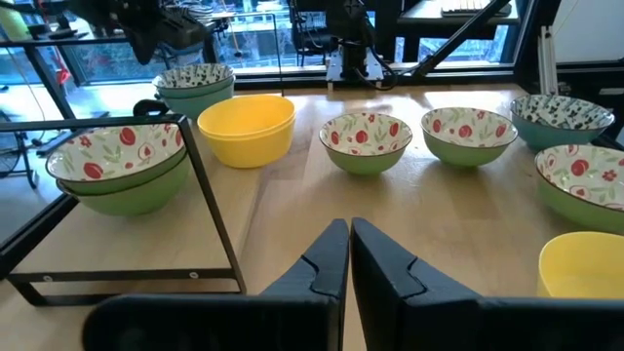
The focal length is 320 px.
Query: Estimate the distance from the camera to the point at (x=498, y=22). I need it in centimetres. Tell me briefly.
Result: Looks like 86.1 cm.
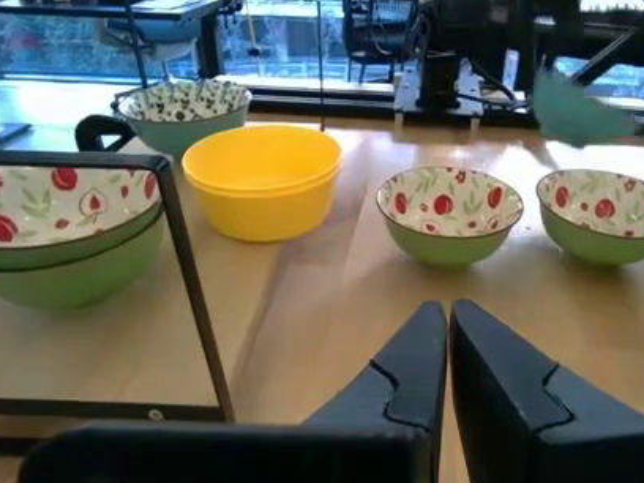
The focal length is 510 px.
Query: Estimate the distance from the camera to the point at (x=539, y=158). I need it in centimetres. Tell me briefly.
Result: Looks like 60.6 cm.
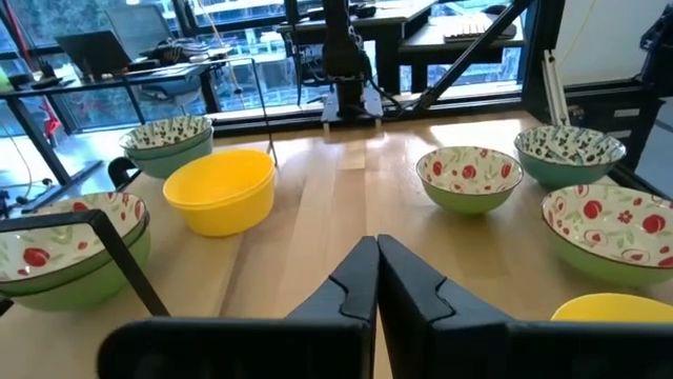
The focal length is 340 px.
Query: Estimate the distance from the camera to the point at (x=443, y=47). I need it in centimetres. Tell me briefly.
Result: Looks like 96.2 cm.
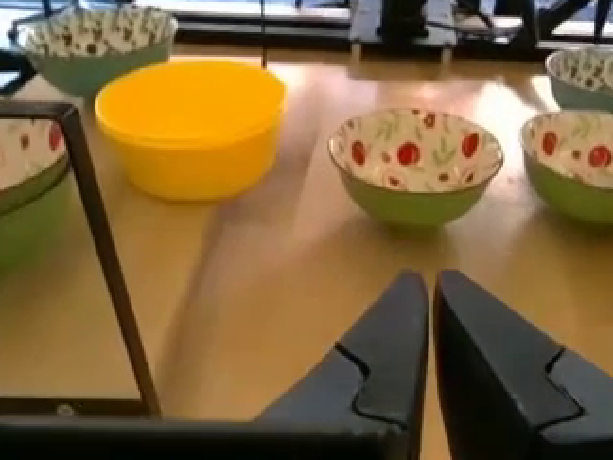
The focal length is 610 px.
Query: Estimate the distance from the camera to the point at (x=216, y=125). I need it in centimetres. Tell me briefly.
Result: Looks like 43.6 cm.
